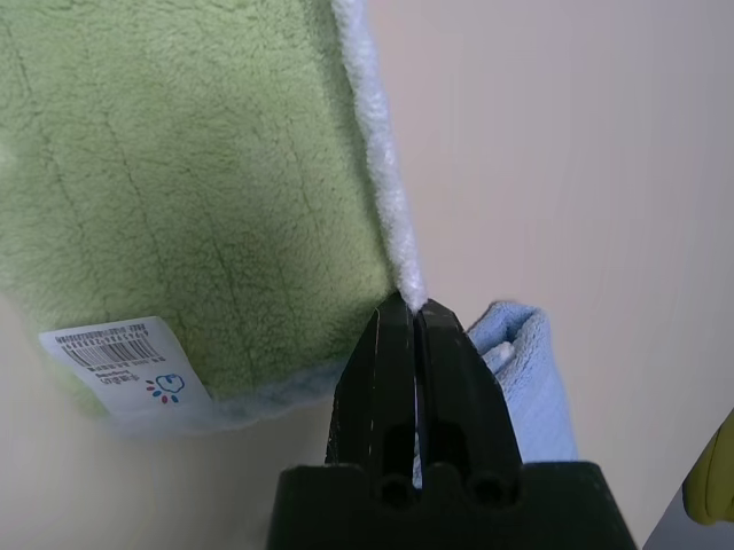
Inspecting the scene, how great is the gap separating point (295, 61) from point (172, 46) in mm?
31

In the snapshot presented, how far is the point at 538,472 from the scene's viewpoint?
0.07 meters

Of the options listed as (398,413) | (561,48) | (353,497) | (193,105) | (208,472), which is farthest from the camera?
(561,48)

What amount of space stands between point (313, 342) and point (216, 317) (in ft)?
0.10

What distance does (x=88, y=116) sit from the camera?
0.11 metres

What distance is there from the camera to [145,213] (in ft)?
0.38

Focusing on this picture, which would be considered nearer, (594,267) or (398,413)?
(398,413)

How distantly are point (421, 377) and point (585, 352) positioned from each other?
0.30 metres

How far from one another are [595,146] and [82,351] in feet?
1.04

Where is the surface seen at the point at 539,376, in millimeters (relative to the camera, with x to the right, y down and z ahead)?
(87, 50, 222)

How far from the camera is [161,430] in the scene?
0.468ft

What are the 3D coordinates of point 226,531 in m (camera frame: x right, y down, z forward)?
(-0.050, 0.095, 0.168)

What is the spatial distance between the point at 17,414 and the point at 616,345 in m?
0.41

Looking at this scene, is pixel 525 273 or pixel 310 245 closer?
pixel 310 245

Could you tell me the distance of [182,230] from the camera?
0.12m

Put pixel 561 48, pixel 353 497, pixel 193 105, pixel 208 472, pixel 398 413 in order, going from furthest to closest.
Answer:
pixel 561 48
pixel 208 472
pixel 193 105
pixel 398 413
pixel 353 497

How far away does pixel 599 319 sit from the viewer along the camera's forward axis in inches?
14.08

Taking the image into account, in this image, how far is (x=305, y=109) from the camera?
0.13 m

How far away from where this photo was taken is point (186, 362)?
0.13 meters

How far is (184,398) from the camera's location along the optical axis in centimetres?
13.4

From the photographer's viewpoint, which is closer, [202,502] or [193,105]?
[193,105]

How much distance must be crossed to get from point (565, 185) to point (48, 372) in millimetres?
285

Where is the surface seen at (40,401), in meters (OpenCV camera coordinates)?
(-0.088, 0.035, 0.123)
